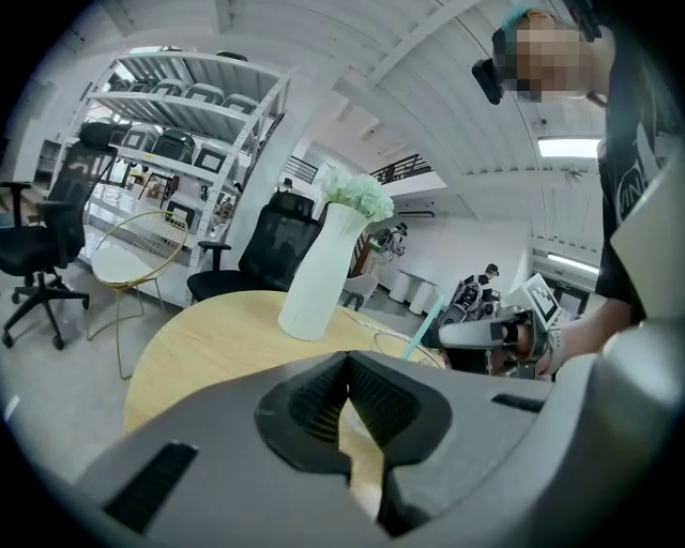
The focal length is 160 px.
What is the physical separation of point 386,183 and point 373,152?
13.288 ft

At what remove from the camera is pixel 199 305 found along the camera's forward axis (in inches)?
8.55

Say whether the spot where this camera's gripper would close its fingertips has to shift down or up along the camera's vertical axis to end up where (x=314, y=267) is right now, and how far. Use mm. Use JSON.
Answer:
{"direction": "up", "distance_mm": 62}

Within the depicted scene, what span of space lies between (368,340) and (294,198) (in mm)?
1093

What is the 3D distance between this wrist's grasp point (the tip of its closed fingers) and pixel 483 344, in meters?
0.15

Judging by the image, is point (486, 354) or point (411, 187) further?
point (411, 187)

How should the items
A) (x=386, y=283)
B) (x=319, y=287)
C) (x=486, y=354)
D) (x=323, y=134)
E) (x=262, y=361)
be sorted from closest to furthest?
(x=486, y=354) < (x=262, y=361) < (x=319, y=287) < (x=386, y=283) < (x=323, y=134)

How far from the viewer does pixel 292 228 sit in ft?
3.69

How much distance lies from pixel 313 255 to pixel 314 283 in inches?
1.85

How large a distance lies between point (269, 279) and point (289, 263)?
199 millimetres

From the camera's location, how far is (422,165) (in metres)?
3.34

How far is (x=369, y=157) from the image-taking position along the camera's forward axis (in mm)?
6669

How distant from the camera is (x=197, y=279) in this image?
2.415 feet

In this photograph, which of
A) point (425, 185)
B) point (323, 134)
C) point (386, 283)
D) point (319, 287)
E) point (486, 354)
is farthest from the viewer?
point (323, 134)

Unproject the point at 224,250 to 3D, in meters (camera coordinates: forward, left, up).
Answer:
(1.221, 1.053, 0.186)

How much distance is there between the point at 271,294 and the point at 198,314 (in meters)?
0.20

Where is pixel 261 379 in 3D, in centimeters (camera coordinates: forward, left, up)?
(7.2, 4.4, -5.8)

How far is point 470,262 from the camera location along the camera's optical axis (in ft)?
9.34

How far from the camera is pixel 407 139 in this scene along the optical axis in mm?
1731

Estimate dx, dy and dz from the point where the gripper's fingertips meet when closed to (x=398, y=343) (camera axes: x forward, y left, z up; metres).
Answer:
(0.322, -0.148, -0.151)

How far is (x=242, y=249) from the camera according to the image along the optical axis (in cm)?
129.2

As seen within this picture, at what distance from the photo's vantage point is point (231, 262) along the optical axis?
1.28m

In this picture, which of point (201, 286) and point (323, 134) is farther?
point (323, 134)

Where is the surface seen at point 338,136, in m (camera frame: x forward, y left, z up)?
(5.883, 0.253, 5.986)

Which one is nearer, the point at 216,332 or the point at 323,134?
the point at 216,332

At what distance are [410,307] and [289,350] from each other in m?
3.58

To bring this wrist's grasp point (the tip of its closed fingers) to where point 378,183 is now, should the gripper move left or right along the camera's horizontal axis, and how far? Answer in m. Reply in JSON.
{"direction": "right", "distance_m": 0.047}
